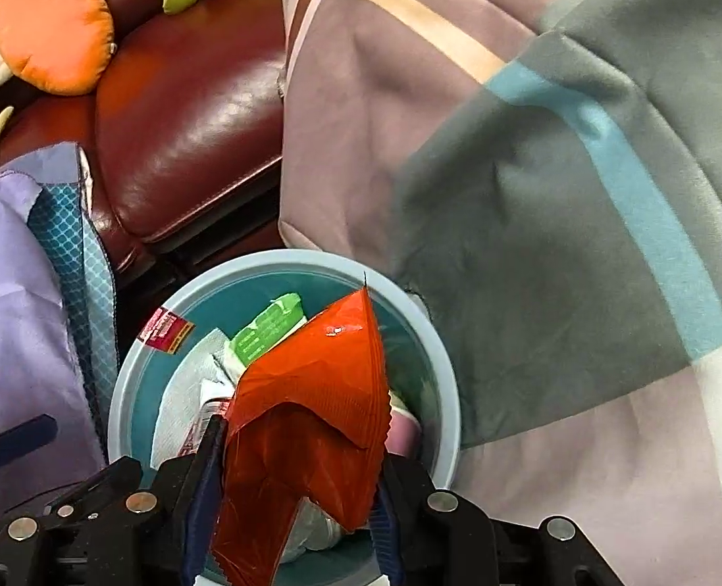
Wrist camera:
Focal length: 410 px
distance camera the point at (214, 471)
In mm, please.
85 mm.
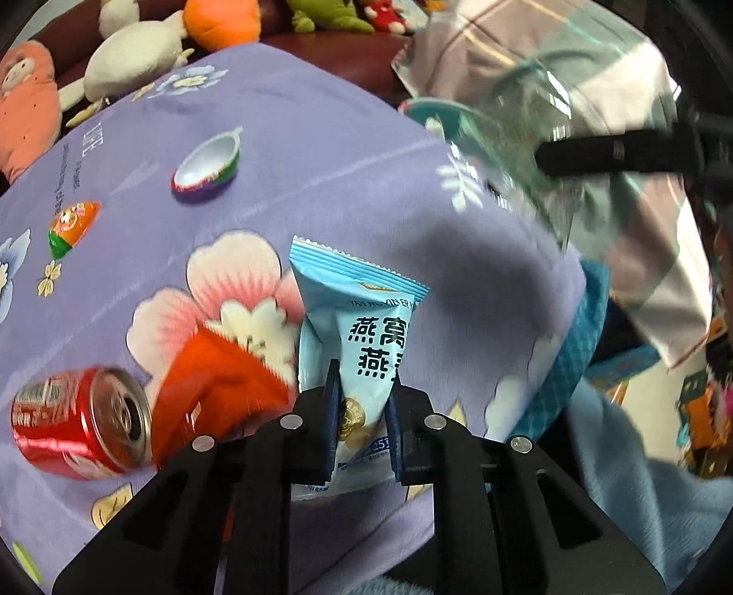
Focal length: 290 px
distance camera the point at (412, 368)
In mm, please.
155 mm.
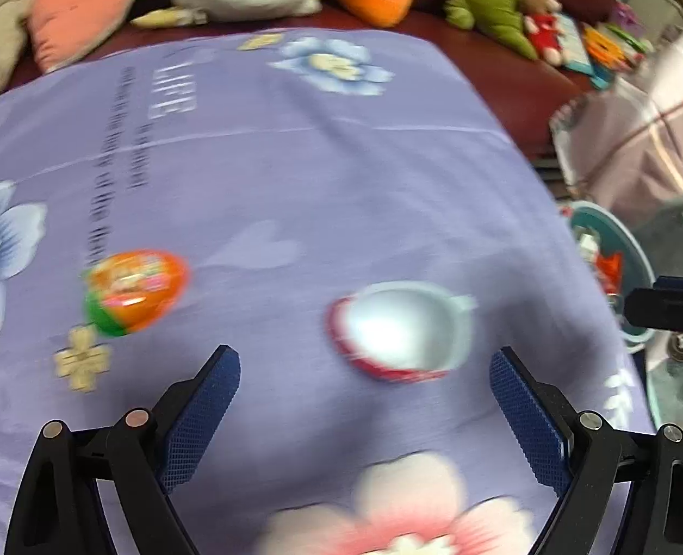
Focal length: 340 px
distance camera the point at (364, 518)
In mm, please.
142 mm.
